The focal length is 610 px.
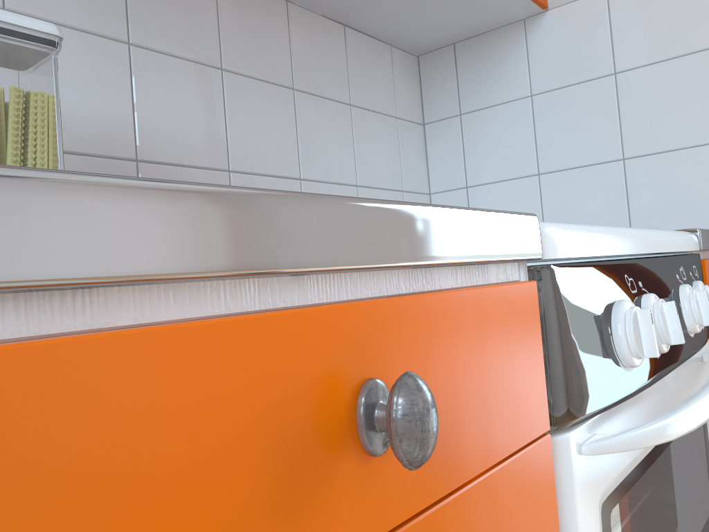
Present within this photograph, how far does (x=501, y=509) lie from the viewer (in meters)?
0.36

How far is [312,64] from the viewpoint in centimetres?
131

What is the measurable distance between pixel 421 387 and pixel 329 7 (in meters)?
1.21

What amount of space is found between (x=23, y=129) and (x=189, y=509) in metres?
0.55

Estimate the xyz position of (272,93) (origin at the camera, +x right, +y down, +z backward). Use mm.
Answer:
(-125, -324, -1205)

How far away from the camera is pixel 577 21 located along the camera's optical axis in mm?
1371

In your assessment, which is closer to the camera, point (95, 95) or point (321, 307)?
point (321, 307)

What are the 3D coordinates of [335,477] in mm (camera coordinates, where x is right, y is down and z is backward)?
(0, 89, -249)

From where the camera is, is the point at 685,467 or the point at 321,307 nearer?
the point at 321,307

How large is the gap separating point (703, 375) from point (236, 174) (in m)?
0.80

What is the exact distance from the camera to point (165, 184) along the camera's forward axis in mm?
200

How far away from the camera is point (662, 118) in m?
1.27

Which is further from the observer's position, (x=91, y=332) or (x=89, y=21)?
(x=89, y=21)

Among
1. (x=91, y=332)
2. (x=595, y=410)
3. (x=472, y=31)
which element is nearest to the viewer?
(x=91, y=332)

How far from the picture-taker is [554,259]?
106 cm

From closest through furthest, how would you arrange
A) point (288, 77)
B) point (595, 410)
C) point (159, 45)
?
1. point (595, 410)
2. point (159, 45)
3. point (288, 77)

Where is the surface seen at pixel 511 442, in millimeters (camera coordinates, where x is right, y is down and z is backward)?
(107, 112, -373)

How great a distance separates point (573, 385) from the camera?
45 centimetres

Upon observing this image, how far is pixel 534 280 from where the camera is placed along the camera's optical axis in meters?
0.42

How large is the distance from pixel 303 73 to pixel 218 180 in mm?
348

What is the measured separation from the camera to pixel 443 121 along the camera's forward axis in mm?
1594

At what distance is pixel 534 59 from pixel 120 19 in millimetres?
939

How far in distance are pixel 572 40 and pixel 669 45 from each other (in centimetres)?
20
